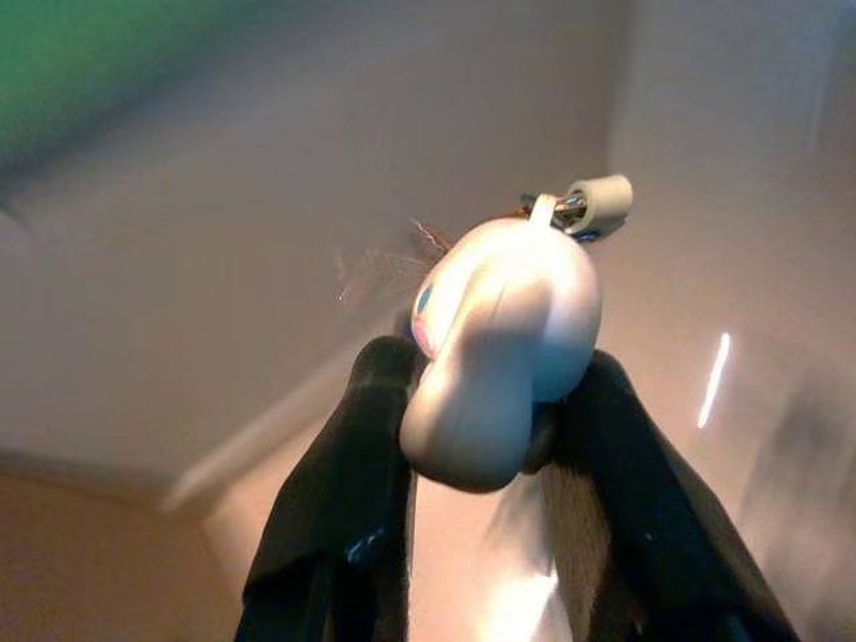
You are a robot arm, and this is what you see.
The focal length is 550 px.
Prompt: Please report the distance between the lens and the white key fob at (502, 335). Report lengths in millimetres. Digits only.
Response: 69

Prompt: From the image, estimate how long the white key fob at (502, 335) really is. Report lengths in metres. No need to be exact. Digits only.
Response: 0.04

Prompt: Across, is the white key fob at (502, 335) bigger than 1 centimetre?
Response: Yes.

